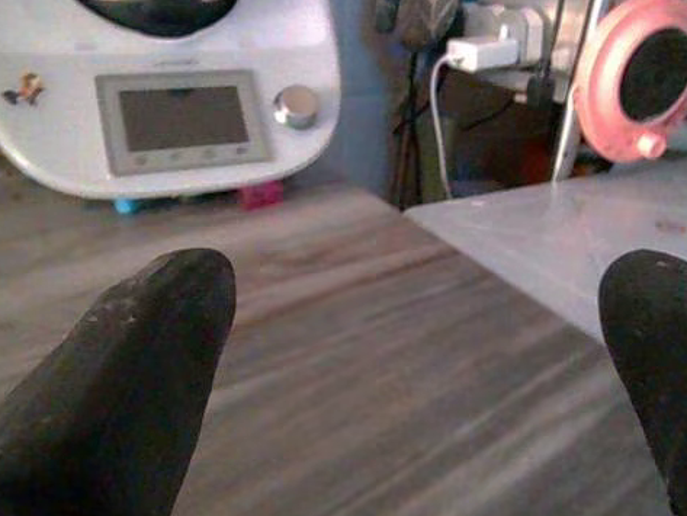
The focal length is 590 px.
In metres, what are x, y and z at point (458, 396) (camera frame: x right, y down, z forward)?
(0.055, 0.065, 0.274)

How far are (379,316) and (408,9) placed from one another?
471 mm

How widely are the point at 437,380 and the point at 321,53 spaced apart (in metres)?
0.35

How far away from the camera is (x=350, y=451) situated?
243 mm

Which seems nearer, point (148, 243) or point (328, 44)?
point (148, 243)

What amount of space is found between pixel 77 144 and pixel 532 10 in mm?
466

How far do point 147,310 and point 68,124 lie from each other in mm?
418

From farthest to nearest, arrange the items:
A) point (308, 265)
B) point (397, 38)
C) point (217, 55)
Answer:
1. point (397, 38)
2. point (217, 55)
3. point (308, 265)

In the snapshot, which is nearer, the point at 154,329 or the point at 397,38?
the point at 154,329

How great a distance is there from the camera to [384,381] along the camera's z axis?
284mm

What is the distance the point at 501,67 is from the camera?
61.7cm

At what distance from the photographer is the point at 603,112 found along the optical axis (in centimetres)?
50.6

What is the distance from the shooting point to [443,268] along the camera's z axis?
0.39m

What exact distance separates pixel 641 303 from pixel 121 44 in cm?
48.3

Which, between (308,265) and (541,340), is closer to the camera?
(541,340)

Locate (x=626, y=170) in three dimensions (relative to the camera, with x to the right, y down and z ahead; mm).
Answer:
(302, -93, 597)

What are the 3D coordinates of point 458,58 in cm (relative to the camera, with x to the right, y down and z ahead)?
(12.4, -21.3, 61.0)

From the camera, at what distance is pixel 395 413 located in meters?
0.26

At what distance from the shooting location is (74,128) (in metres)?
0.44

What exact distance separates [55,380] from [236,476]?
0.18 m

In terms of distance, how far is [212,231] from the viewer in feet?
1.43

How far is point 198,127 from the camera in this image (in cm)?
47.1

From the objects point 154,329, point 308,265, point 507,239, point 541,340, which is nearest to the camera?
point 154,329
